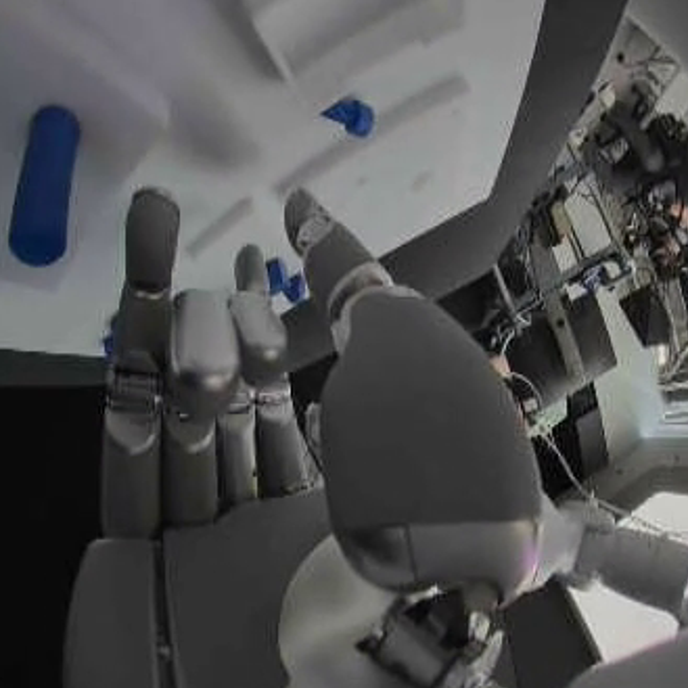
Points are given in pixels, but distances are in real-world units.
From the spot at (509, 256) to the spot at (551, 312) it is 389mm.
The camera depth at the spot at (182, 185) is 113mm.
From the look of it, the spot at (82, 279) is 122mm from the camera.
With the spot at (245, 34) set to zero depth, the spot at (467, 272) sits at 492mm.
